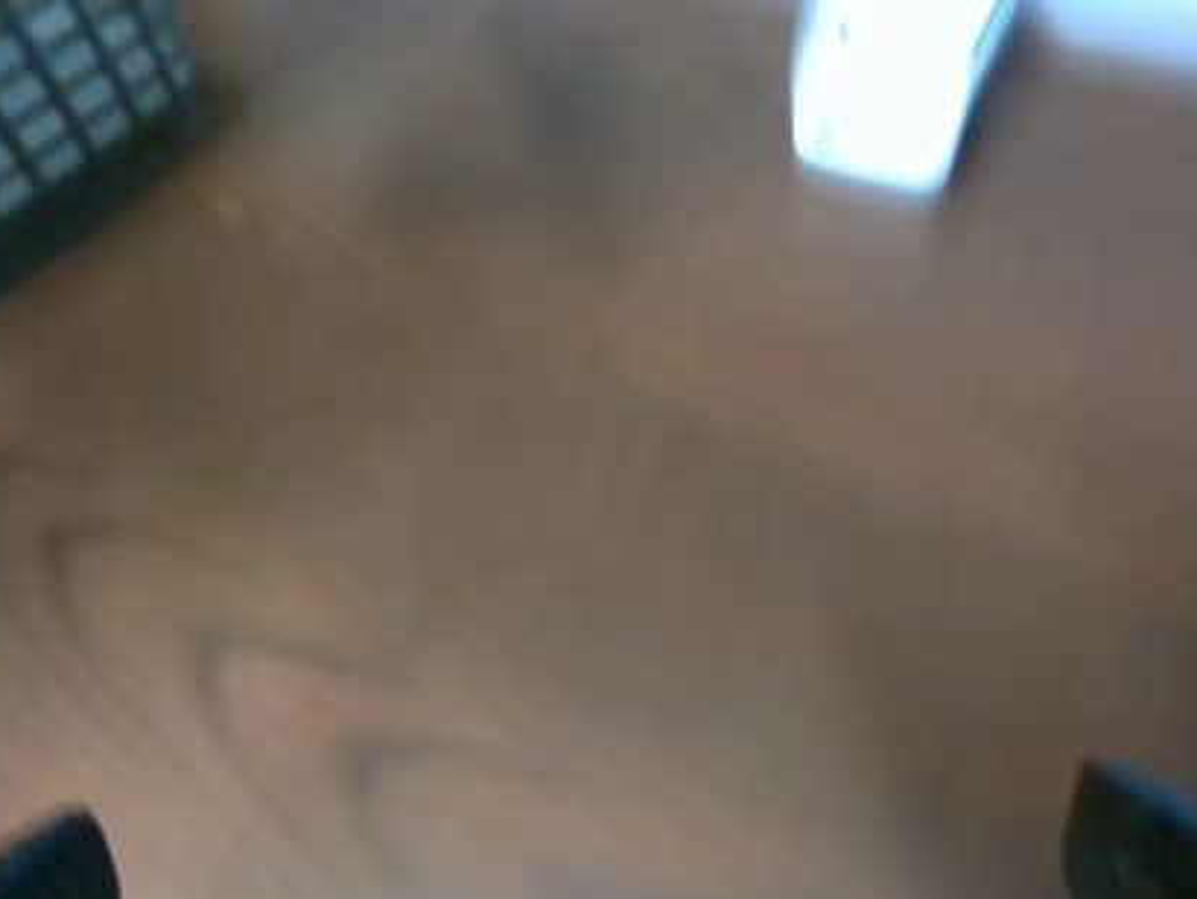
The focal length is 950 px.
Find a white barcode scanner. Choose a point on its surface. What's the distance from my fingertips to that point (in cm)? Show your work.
Where the fingertips would meet: pixel (558, 869), depth ≈ 9.5 cm
White barcode scanner: pixel (897, 56), depth ≈ 46.4 cm
Forward = object depth − fingertip depth = 46.4 − 9.5 = 36.9 cm
Right of the fingertips ≈ 16.6 cm
Down from the fingertips ≈ -26.4 cm
Straight-line distance = √(forward² + right² + down²) = √(36.9² + 16.6² + (-26.4)²) = 48.3 cm
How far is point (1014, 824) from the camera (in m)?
0.331
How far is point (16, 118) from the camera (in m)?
0.521
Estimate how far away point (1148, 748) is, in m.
0.338
